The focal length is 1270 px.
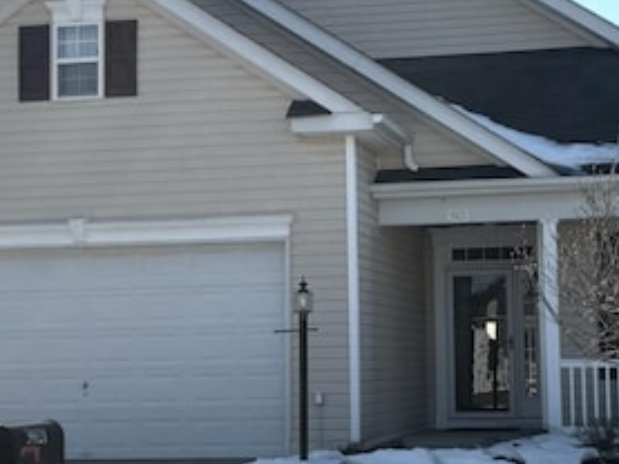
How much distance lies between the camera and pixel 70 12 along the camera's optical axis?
14.9 meters

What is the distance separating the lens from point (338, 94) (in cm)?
1397

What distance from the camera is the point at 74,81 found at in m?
14.9

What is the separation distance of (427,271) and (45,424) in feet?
36.7

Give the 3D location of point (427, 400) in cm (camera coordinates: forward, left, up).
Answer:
(1731, -163, -232)

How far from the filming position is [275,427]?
1411cm

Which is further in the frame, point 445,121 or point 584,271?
point 445,121

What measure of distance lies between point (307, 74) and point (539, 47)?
6232 mm

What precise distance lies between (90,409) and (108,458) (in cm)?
59

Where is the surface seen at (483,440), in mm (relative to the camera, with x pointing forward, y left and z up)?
(14397, -1998, -2396)

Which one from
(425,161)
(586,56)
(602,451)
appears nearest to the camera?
(602,451)

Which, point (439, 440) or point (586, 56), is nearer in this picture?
point (439, 440)

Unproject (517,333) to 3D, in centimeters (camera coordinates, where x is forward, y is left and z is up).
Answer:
(1710, -283, -139)

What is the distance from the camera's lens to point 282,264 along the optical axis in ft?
46.6

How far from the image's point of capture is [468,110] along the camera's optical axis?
17.0 m

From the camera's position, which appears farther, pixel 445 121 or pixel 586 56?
pixel 586 56

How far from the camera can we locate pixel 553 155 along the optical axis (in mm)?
15235

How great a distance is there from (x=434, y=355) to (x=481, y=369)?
683mm

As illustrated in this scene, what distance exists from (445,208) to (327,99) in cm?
217

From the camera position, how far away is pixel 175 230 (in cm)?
1436

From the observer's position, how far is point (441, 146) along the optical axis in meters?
15.4

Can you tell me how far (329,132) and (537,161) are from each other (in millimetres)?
2545

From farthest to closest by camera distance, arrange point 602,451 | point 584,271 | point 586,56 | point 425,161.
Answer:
1. point 586,56
2. point 425,161
3. point 602,451
4. point 584,271
